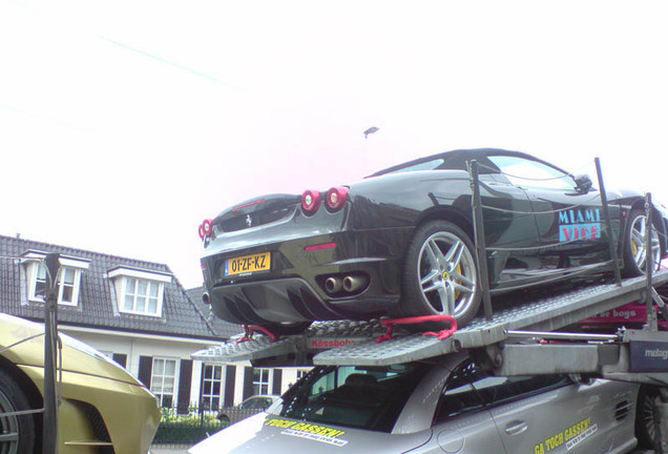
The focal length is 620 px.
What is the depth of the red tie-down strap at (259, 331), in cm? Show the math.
Edge pixels: (239, 338), (278, 338)
Real size: about 30.0 cm
Size in the image = 278 - 239 = 39 px
Distance = focal length * real size / size in the image = 620 * 30.0 / 39 = 476.9 cm
